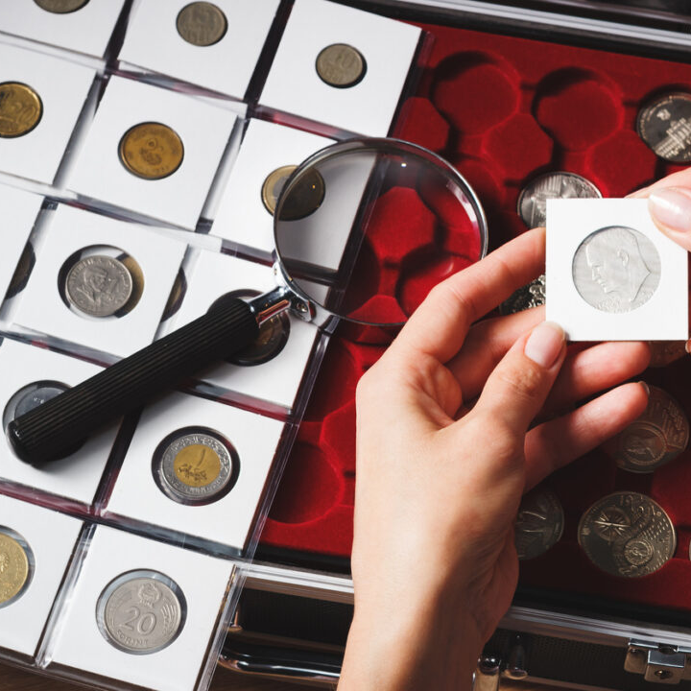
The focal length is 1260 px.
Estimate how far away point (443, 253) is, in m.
0.473
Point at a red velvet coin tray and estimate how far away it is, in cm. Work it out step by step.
Location: (602, 146)
Endpoints: (539, 42), (598, 594)
Size in pixels = sqrt((598 - 539)^2 + (594 - 42)^2) = 555 px
Real size ≈ 21.1 cm
Distance = focal length * real size / size in pixels = 1260 * 21.1 / 555 = 47.9 cm
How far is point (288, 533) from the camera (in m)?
0.451
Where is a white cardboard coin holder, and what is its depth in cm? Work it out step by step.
Location: (197, 517)
Endpoints: (109, 494), (274, 453)
Size in pixels = sqrt((274 - 109)^2 + (494 - 453)^2) = 170 px
Real size ≈ 6.0 cm
Distance = focal length * real size / size in pixels = 1260 * 6.0 / 170 = 44.5 cm
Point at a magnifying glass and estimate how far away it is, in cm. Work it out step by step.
Location: (319, 243)
Endpoints: (16, 454), (460, 177)
Size in pixels = sqrt((460 - 16)^2 + (454 - 177)^2) = 523 px
Real size ≈ 19.5 cm
Distance = focal length * real size / size in pixels = 1260 * 19.5 / 523 = 47.0 cm
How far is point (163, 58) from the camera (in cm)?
48.1
